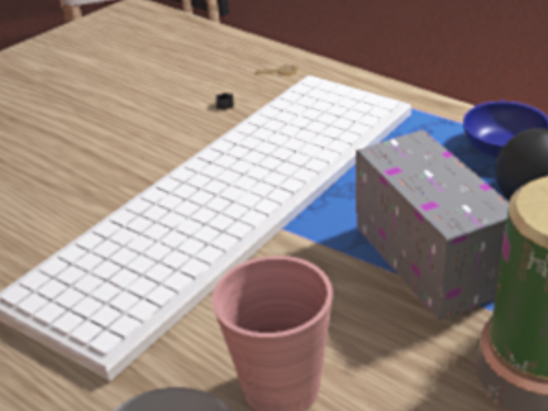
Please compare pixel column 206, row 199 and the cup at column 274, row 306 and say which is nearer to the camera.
The closer one is the cup at column 274, row 306.

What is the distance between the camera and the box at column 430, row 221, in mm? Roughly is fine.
About 539 mm from the camera.

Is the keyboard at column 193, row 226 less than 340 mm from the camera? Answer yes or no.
no

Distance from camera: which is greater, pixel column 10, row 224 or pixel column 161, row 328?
Pixel column 10, row 224 is deeper.

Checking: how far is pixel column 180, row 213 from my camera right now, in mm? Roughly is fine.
Approximately 675 mm.

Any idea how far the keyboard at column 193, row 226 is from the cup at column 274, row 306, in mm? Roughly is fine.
It comes to 160 mm.

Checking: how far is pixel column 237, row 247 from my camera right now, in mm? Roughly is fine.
About 635 mm.

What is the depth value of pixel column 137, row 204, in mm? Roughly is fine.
Pixel column 137, row 204 sits about 688 mm away.

